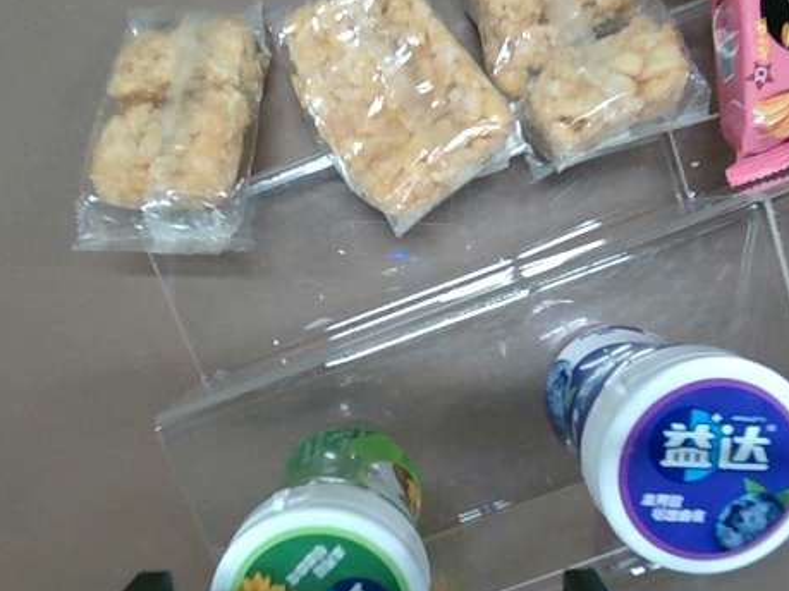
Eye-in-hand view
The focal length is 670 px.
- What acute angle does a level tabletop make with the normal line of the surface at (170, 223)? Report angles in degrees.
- 73°
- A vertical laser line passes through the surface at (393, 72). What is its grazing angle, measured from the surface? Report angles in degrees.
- 71°
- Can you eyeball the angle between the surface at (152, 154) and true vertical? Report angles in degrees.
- 61°
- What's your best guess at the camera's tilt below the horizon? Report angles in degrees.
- 87°
